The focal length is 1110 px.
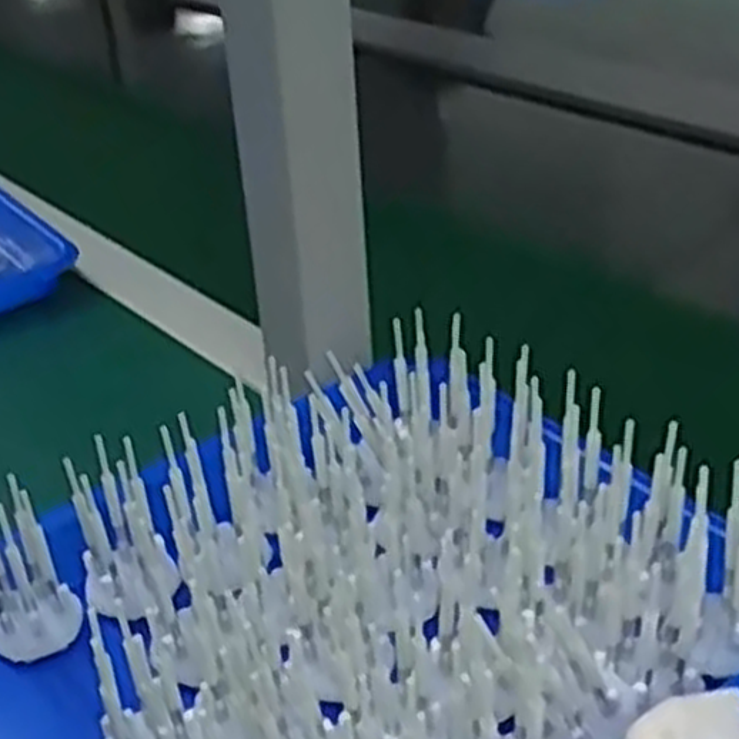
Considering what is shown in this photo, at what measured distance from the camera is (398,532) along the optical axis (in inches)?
17.14

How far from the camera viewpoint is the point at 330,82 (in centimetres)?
49.3

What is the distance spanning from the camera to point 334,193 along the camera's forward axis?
0.52 meters

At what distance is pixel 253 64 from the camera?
1.543ft

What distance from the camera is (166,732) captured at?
0.36m

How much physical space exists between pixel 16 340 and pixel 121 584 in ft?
0.86

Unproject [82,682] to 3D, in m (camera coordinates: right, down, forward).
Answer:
(-0.112, 0.122, 0.416)

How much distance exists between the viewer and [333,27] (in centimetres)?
48.3

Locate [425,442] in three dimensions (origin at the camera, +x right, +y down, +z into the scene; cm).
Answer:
(2.3, 3.2, 47.2)

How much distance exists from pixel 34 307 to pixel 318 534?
1.067ft

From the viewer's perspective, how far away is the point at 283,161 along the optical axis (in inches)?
19.61

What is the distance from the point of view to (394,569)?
427mm

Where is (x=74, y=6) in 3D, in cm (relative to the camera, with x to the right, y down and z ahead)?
(-64.3, -78.3, 245.0)

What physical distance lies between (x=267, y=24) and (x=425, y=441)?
180 millimetres

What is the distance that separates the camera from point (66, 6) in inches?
94.95
